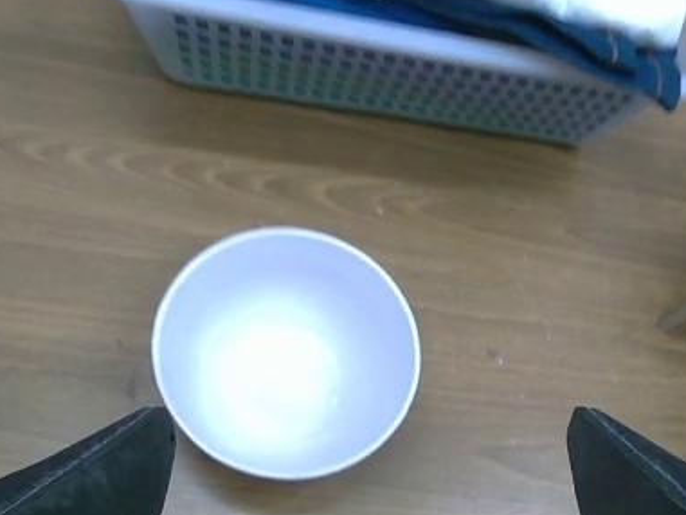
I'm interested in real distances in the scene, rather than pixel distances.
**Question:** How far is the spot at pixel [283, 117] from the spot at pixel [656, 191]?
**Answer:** Close to 25 centimetres.

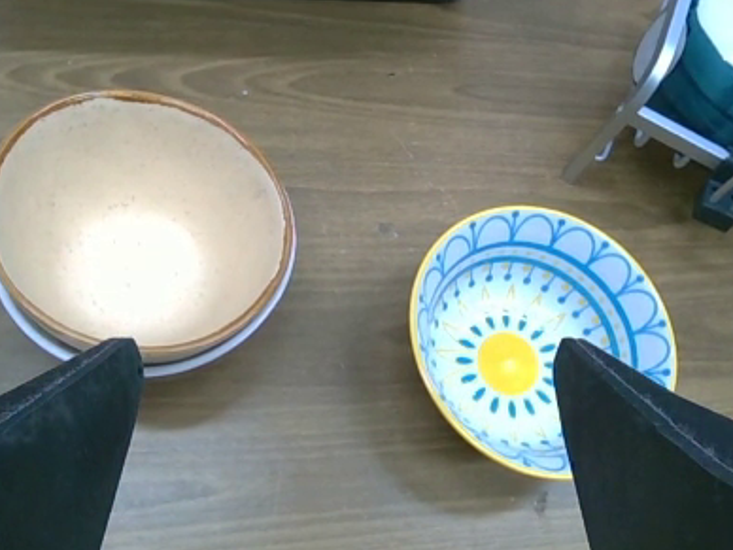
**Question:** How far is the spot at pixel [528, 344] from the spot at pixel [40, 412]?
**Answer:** Close to 28 centimetres.

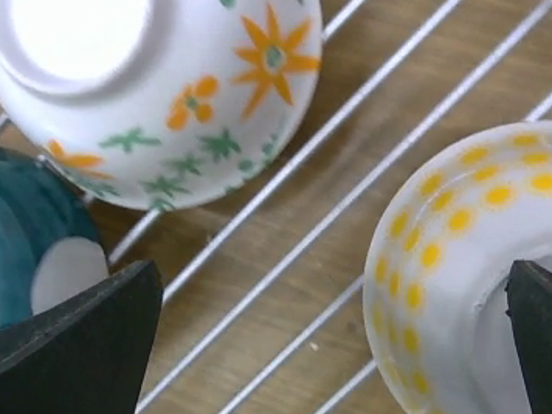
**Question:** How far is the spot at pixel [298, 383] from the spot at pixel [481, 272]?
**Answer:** Close to 14 centimetres.

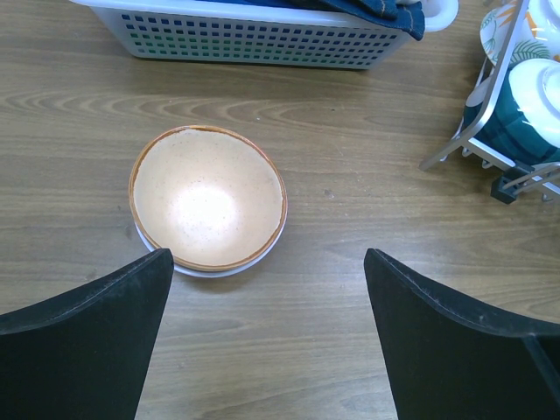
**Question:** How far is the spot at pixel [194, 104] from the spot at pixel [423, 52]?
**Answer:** Close to 29 centimetres.

